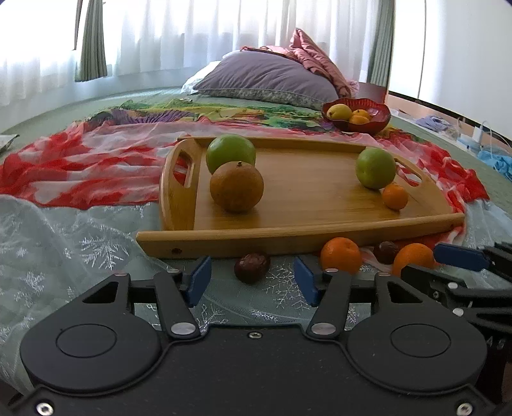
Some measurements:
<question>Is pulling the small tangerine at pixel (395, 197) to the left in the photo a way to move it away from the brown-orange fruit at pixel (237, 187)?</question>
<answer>No.</answer>
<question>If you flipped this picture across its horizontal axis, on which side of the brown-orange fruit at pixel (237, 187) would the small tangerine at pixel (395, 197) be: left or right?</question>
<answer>Right.</answer>
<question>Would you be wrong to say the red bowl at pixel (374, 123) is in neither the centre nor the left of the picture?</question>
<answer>No.</answer>
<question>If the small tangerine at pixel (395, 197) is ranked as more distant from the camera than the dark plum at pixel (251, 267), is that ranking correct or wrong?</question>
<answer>Correct.</answer>
